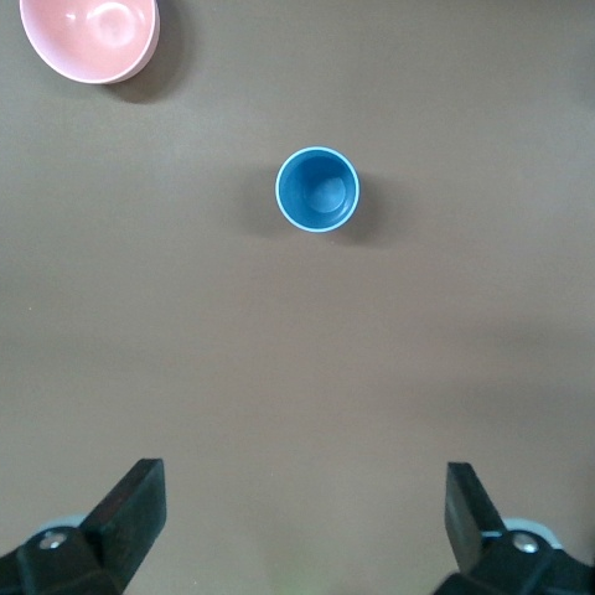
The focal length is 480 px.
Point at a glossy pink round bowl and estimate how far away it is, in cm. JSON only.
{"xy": [97, 42], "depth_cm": 51.2}
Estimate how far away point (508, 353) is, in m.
0.58
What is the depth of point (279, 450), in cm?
62.2
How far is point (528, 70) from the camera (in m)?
0.52
